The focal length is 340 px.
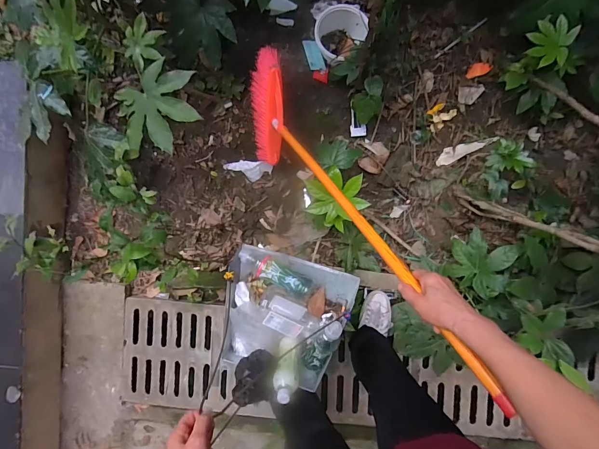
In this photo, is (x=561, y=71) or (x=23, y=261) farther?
(x=561, y=71)

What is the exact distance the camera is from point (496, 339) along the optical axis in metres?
0.422

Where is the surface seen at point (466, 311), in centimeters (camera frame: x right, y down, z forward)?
(22.4, 11.6, 46.0)

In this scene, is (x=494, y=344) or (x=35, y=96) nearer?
(x=494, y=344)

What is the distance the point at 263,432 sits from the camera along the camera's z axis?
3.833ft

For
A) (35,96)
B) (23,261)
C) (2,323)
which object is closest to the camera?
(23,261)

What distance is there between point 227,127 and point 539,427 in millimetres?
1079

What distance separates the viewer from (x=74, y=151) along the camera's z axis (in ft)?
3.899

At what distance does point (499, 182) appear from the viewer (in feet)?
3.265

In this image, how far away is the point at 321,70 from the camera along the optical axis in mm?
1057

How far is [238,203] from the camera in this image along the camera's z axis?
117.5cm

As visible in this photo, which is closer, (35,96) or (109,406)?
(35,96)

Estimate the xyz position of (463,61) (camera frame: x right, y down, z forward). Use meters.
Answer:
(0.534, -0.531, 1.107)

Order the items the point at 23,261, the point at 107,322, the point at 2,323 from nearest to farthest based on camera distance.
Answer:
the point at 23,261 < the point at 2,323 < the point at 107,322

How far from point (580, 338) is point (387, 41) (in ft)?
3.603

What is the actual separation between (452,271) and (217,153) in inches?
33.61

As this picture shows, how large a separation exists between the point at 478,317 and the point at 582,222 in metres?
0.936

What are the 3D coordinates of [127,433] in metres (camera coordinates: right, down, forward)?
(-0.600, 0.730, 1.189)

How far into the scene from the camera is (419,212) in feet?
3.806

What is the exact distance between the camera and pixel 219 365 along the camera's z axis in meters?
1.157

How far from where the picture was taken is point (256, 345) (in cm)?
98.2

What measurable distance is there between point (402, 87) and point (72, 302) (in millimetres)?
1333

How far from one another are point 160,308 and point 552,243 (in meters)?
1.235
